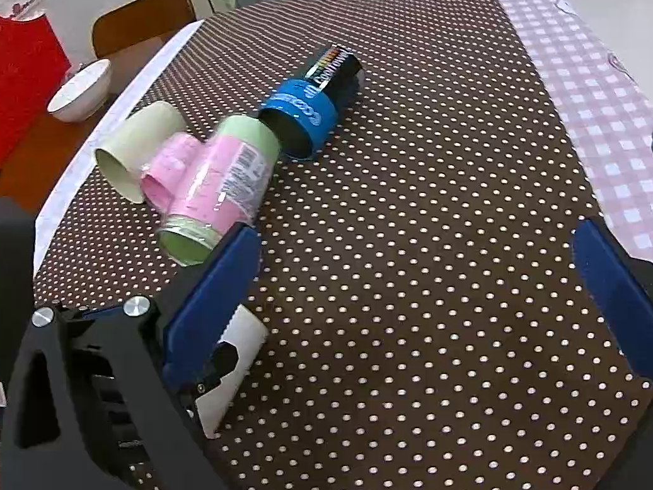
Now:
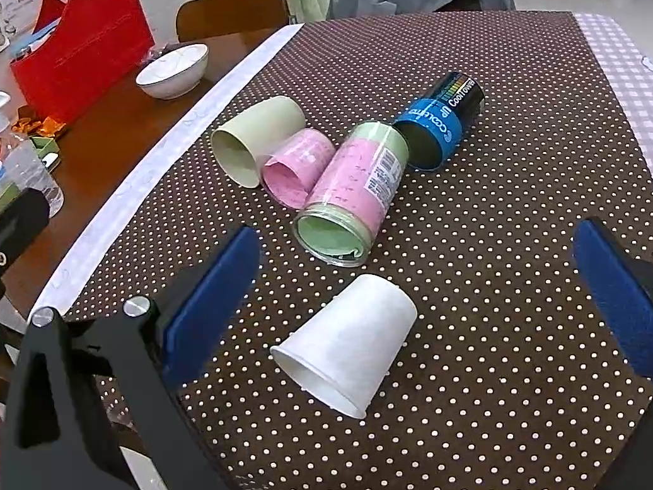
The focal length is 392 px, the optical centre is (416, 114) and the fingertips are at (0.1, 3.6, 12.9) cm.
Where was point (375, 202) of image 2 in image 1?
[231, 206]
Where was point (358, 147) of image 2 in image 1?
[217, 146]
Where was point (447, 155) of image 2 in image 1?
[321, 139]
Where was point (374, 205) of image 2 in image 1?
[229, 210]
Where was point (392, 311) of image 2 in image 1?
[240, 332]
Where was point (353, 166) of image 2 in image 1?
[208, 169]
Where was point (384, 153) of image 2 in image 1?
[241, 149]
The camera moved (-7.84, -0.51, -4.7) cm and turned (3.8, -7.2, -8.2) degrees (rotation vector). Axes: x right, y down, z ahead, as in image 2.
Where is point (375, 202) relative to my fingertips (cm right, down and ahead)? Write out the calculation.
In image 1: (231, 206)
Lens distortion: too large to triangulate
Estimated depth: about 31.8 cm
Right of the camera = (x - centre x) * depth / focal length = (375 - 416) * 31.8 / 392 = -3.3 cm
Down from the camera = (y - centre y) * depth / focal length = (202 - 114) * 31.8 / 392 = 7.1 cm
Offset = (right, down, depth) - fingertips = (-3.3, 7.1, 31.8) - (0.1, 3.6, 12.9) = (-3.4, 3.5, 18.9) cm
Is that point where the fingertips would close? no
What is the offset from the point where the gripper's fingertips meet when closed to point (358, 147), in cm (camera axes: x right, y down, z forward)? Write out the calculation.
In image 1: (217, 146)
Lens distortion: too large to triangulate
Estimated depth: about 35.5 cm
Right of the camera = (x - centre x) * depth / focal length = (358 - 416) * 35.5 / 392 = -5.3 cm
Down from the camera = (y - centre y) * depth / focal length = (147 - 114) * 35.5 / 392 = 3.0 cm
Offset = (right, down, depth) - fingertips = (-5.3, 3.0, 35.5) - (0.1, 3.6, 12.9) = (-5.4, -0.6, 22.6) cm
Is that point where the fingertips would close? no
